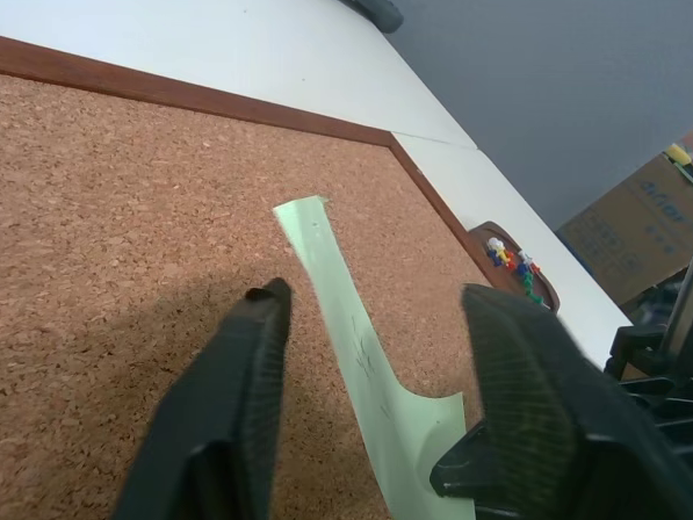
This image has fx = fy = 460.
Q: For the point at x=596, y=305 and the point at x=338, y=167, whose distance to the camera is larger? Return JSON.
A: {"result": "point at x=596, y=305"}
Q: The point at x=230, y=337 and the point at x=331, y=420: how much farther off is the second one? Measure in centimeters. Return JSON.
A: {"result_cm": 5.2}
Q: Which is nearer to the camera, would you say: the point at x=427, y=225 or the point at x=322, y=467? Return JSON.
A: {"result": "point at x=322, y=467"}
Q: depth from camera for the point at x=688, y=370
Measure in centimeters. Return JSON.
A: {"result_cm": 11.9}
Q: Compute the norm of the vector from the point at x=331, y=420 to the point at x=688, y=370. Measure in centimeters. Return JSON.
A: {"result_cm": 9.9}
